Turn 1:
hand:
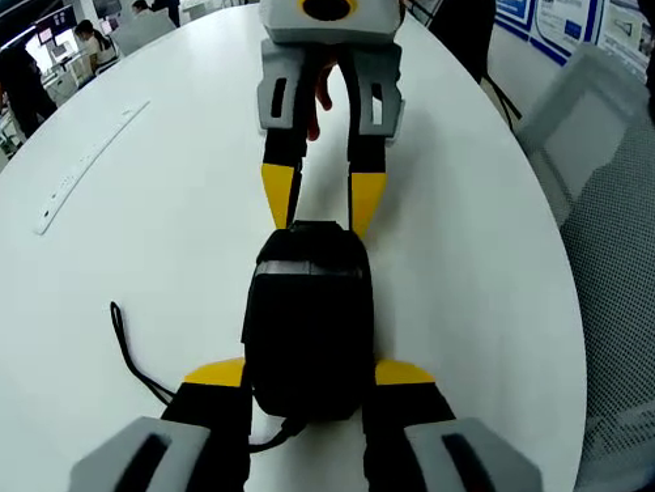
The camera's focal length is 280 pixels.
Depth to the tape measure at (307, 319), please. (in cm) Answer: I'd say 8.6 cm.
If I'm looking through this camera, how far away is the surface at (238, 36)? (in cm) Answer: The camera is 57.9 cm from the surface at (238, 36).
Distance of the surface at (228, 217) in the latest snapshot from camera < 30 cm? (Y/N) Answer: Y.
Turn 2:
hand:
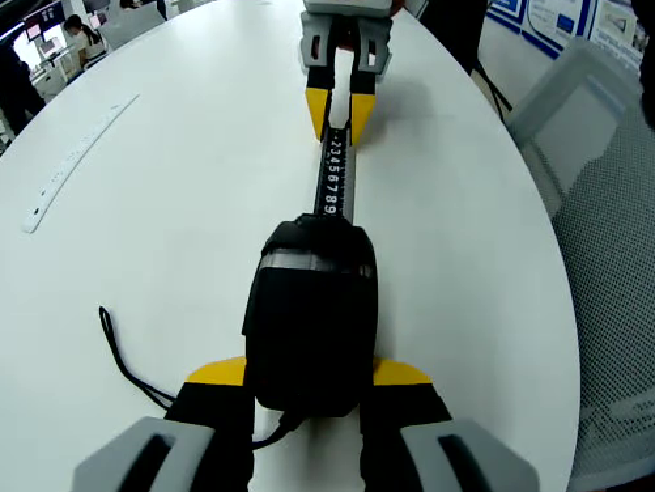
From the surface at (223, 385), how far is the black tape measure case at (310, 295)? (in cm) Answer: That's roughly 4.7 cm.
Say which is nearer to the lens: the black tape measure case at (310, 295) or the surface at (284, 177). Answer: The nearer one is the black tape measure case at (310, 295).
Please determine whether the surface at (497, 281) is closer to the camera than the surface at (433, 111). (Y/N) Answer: Y.
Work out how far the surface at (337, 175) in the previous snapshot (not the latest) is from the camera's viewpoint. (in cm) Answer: Looks like 23.4 cm.
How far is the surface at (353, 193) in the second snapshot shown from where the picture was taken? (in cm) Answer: Depth: 21.4 cm.
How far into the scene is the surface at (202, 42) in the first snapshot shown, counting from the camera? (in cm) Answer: About 60.2 cm.
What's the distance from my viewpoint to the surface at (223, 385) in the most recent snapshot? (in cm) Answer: 8.5 cm or so.
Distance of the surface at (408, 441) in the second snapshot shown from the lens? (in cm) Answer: Around 5.6 cm.
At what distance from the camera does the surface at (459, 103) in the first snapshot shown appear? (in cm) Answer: The surface at (459, 103) in the first snapshot shown sits about 31.9 cm away.
